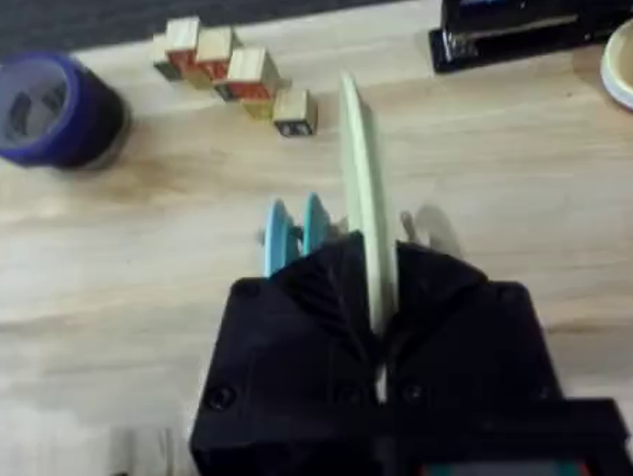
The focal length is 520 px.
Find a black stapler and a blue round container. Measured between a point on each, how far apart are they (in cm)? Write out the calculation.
Black stapler: pixel (525, 22), depth ≈ 42.0 cm
Blue round container: pixel (46, 110), depth ≈ 50.6 cm
Gap in the image plane ≈ 44.6 cm
Depth gap = 50.6 - 42.0 = 8.6 cm
Straight-line distance = √(gap in the image plane² + depth gap²) = √(44.6² + 8.6²) = 45.4 cm
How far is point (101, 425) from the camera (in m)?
0.404
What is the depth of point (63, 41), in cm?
121.5
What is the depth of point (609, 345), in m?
0.366
